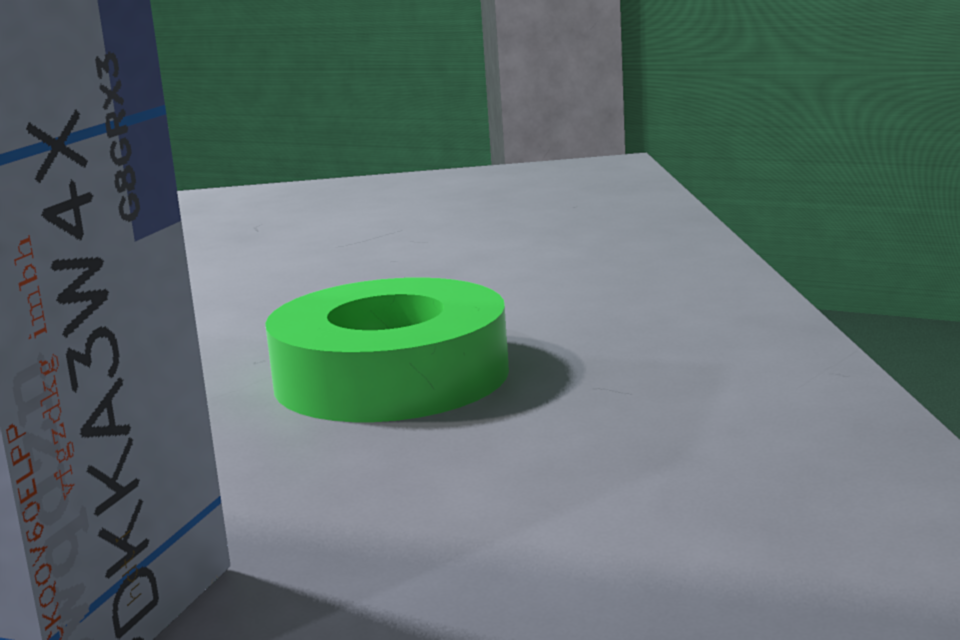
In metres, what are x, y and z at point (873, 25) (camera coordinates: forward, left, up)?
(2.599, -0.786, 0.588)

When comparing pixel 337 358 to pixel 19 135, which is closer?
pixel 19 135

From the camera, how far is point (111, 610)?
0.224 metres

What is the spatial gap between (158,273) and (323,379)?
0.102m

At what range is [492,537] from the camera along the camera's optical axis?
0.874ft

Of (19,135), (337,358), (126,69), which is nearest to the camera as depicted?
(19,135)

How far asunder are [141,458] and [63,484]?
0.021 meters

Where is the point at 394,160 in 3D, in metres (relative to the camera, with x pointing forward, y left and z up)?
(3.253, 0.214, 0.399)

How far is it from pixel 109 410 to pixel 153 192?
0.129 feet

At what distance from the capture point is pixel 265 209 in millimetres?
575

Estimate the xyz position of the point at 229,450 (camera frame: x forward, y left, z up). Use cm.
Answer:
(31.9, 6.1, -3.2)

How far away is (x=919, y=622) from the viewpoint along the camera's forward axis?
0.226m

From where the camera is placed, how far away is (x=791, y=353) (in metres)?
0.357

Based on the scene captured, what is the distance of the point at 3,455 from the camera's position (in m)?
0.197

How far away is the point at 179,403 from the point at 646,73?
271.2 centimetres

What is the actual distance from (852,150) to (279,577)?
8.531ft

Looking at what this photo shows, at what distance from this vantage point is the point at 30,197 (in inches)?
7.86

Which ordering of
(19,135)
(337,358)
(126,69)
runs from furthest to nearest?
(337,358) → (126,69) → (19,135)

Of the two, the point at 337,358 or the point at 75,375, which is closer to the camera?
the point at 75,375

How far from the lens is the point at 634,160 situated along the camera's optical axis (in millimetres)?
623

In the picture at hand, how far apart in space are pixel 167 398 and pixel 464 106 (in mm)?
2919

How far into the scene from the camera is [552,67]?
8.738 ft
